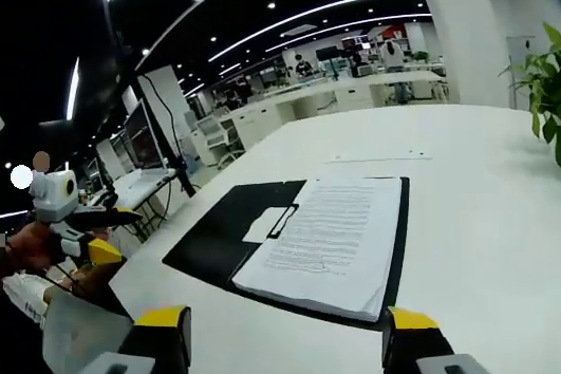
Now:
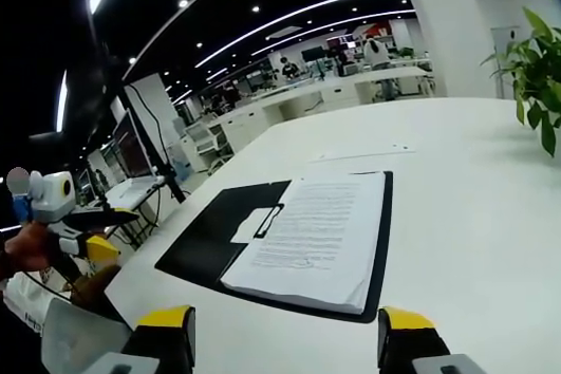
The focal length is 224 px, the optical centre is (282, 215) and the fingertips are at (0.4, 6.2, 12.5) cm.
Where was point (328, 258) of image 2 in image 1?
[344, 263]
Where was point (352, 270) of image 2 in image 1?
[368, 276]
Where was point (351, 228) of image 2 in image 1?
[367, 233]
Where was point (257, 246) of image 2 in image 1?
[270, 247]
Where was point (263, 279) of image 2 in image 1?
[276, 281]
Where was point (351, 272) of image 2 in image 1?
[367, 278]
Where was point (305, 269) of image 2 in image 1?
[321, 274]
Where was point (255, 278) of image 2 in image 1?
[268, 279]
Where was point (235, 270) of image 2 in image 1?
[247, 271]
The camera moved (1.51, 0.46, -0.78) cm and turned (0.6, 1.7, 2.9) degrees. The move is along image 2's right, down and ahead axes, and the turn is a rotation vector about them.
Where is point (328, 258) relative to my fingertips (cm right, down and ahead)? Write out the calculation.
Same point in image 1: (344, 263)
Lens distortion: too large to triangulate
Depth by eye ≈ 29.4 cm
Right of the camera ≈ 6.2 cm
Down from the camera ≈ 5.8 cm
Offset = (right, down, depth) - fingertips = (6.2, 5.8, 29.4) - (0.4, 6.2, 12.5) = (5.8, -0.4, 16.9) cm
Between the fingers? no
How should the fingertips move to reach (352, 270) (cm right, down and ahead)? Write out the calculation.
Same point in image 1: (368, 276)
Lens distortion: too large to triangulate
Depth by eye ≈ 26.2 cm
Right of the camera ≈ 8.7 cm
Down from the camera ≈ 6.8 cm
Offset = (right, down, depth) - fingertips = (8.7, 6.8, 26.2) - (0.4, 6.2, 12.5) = (8.3, 0.6, 13.7) cm
Between the fingers? no
